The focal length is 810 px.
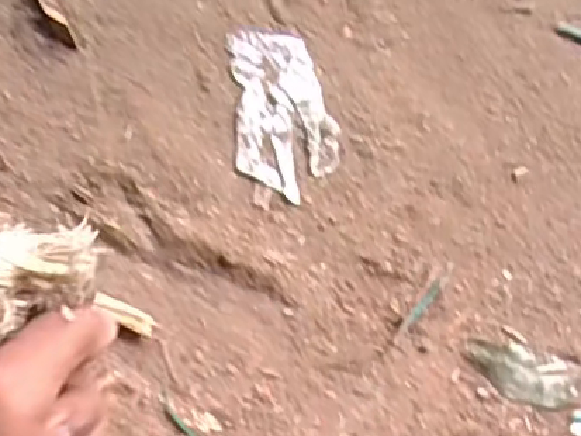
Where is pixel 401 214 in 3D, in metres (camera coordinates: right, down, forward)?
(0.070, -0.002, 0.511)

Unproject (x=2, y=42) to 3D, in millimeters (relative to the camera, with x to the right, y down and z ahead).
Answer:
(-198, -121, 554)

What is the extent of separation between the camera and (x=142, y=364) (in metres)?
0.46

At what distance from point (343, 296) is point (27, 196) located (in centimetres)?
20.6

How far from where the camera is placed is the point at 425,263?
1.622ft

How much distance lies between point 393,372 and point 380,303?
0.137 ft

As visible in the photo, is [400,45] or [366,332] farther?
[400,45]

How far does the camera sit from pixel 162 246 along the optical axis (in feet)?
1.60

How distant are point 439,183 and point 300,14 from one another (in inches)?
6.23

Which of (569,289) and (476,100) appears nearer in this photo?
(569,289)

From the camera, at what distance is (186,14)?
567 mm

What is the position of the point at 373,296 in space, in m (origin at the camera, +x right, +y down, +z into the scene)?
(0.050, 0.047, 0.484)

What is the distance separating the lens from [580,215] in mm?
514

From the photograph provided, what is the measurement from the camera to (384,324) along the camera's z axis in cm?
47.6

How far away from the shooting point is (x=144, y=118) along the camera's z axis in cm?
52.9

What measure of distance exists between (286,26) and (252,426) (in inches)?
10.93

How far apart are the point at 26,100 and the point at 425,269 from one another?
283mm

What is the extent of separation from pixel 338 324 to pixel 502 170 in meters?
0.15

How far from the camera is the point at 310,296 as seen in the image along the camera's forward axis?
481 mm

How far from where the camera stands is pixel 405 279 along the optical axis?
0.49 metres
